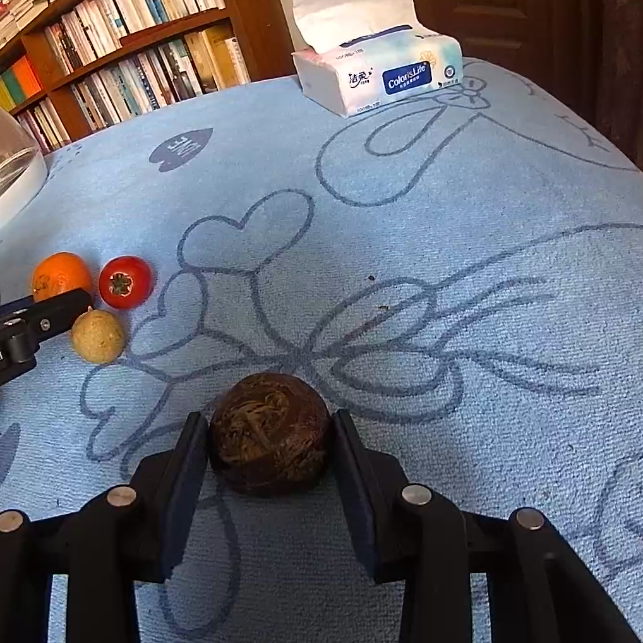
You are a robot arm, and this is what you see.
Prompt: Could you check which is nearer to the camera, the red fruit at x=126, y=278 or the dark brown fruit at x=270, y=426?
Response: the dark brown fruit

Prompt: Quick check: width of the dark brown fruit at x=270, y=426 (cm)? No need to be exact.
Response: 3 centimeters

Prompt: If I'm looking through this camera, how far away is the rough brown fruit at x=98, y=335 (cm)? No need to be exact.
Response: 16 centimeters

